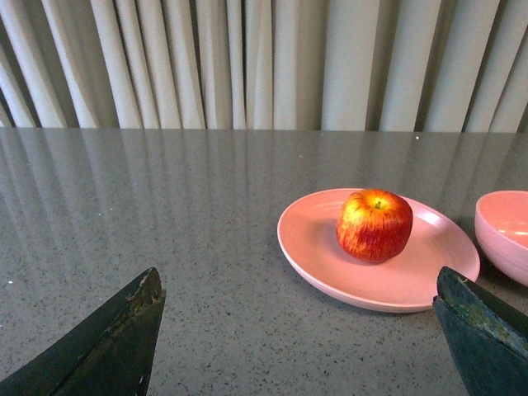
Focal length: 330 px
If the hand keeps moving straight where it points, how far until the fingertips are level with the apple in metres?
0.170
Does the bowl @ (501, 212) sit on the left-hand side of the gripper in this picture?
no
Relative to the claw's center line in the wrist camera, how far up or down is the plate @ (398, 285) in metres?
down: 0.147
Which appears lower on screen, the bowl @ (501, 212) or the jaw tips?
the jaw tips
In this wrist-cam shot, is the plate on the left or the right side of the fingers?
right
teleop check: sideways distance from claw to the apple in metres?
right: 0.091
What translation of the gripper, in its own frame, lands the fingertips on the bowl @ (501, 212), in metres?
right: 0.256 / down: 0.121 / forward: 0.231
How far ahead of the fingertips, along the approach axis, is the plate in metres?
0.146
